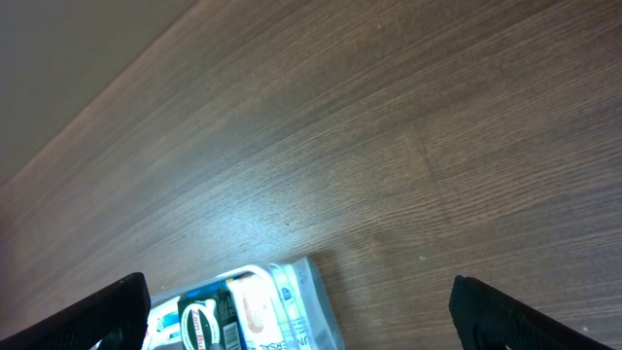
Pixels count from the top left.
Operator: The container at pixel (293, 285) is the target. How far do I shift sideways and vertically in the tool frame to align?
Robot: left: 0.6 inches and down: 5.6 inches
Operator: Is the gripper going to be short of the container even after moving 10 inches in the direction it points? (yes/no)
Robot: no
